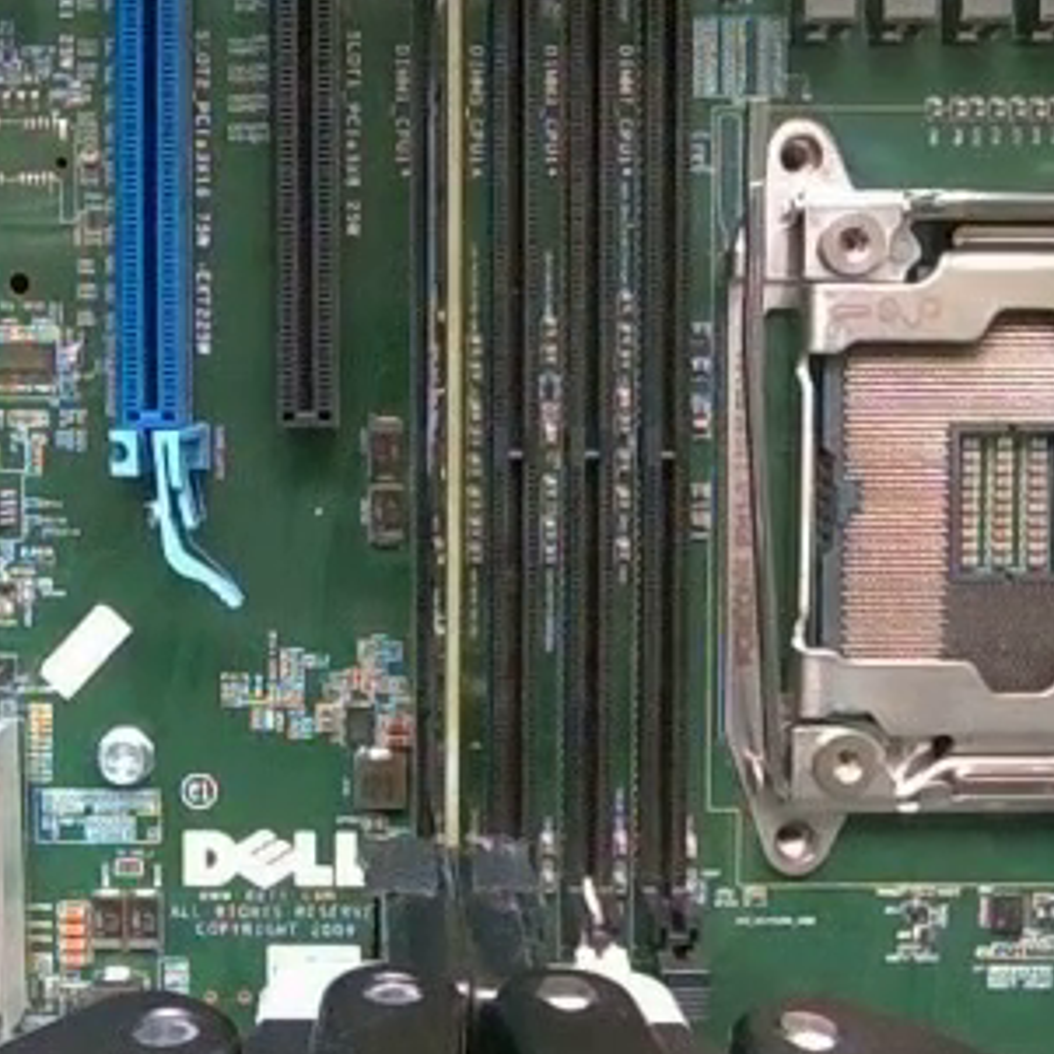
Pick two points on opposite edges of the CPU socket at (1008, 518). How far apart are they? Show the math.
True size ≈ 8.3 cm
Opposite edges: (1008, 194), (1008, 810)
Size in pixels = 810 − 194 = 616 px
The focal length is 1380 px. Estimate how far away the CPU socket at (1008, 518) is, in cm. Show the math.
Depth = focal length × true size / size in pixels = 1380 × 8.3 / 616 = 18.6 cm
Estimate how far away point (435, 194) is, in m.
0.19
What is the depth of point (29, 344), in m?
0.19
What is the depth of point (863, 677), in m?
0.18
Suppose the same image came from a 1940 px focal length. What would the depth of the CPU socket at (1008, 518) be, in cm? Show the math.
Depth = focal length × true size / size in pixels = 1940 × 8.3 / 616 = 26.1 cm
